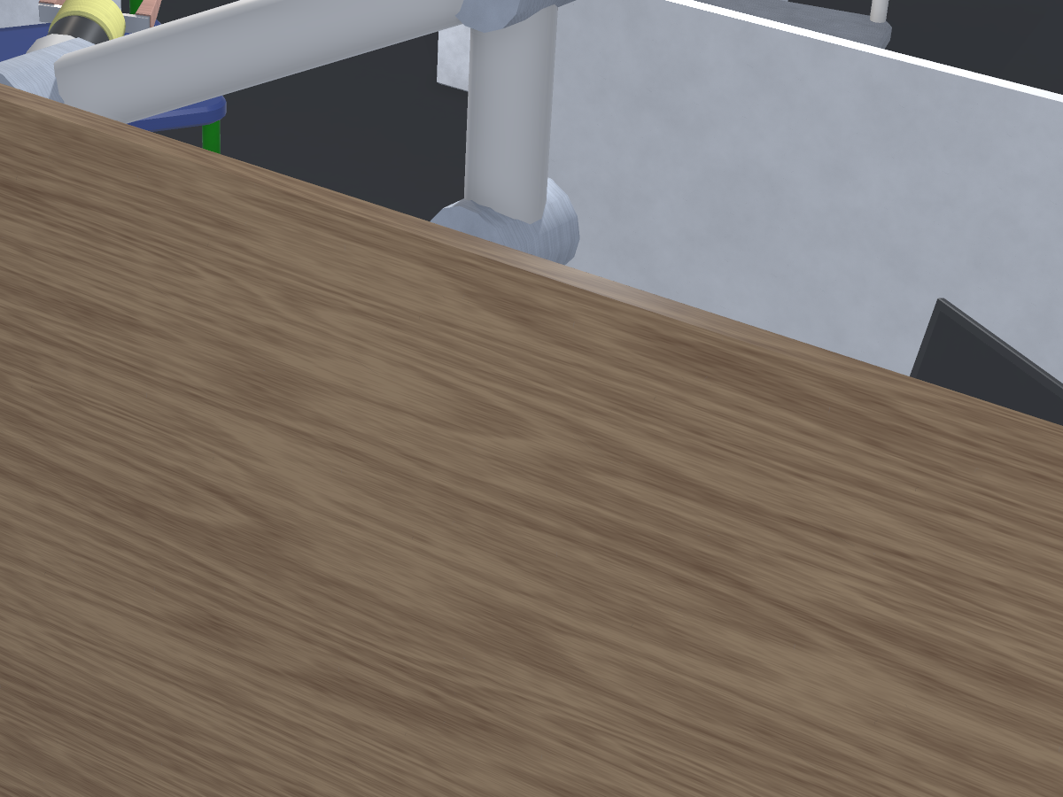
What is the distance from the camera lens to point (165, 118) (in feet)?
10.691

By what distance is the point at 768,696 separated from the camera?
4.344ft

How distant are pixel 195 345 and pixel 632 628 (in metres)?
0.357

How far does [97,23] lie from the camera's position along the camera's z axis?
2.154 meters

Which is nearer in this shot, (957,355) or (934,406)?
(934,406)

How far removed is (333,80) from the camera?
4591 mm

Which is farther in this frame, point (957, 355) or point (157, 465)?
point (957, 355)

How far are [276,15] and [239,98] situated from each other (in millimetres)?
2549

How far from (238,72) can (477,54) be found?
0.221 metres

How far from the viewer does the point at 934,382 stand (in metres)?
1.999

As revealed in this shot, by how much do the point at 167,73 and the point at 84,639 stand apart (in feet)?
1.945

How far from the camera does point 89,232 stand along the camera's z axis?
4.813ft

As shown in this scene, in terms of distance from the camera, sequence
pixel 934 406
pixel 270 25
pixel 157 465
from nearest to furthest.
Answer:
pixel 934 406 → pixel 157 465 → pixel 270 25

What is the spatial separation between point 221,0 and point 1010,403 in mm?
3377

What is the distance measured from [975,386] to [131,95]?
82.3 cm

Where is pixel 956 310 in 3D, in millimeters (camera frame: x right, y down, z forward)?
(389, -81, 1977)

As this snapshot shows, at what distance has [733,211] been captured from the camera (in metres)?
2.558

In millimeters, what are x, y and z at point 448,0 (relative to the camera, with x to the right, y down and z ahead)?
(-74, -357, 1939)

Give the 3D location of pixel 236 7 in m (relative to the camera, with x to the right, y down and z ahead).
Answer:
(-0.272, -0.360, 1.990)

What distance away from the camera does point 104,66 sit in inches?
79.18

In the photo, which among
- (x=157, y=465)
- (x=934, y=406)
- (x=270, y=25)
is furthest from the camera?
(x=270, y=25)

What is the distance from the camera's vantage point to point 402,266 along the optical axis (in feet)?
4.374
